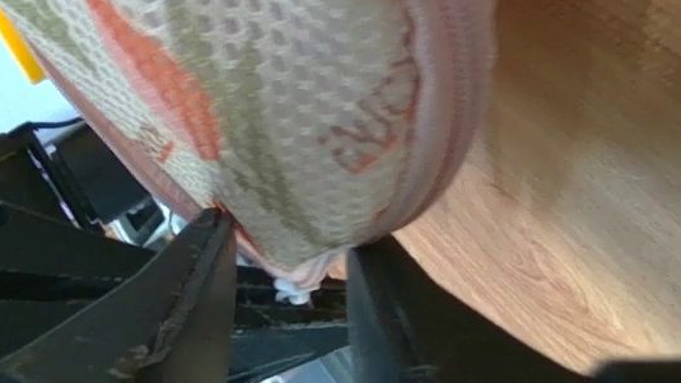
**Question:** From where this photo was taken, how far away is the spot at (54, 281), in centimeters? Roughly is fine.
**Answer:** 16 centimeters

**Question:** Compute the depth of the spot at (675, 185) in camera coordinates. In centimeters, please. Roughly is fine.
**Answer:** 11 centimeters

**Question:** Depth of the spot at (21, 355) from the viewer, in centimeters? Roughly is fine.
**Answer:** 8 centimeters

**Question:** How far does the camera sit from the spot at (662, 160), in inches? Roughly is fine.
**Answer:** 4 inches

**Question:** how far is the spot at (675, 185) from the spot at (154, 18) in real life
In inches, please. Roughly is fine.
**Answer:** 3 inches

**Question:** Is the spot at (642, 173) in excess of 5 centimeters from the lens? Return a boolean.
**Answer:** true

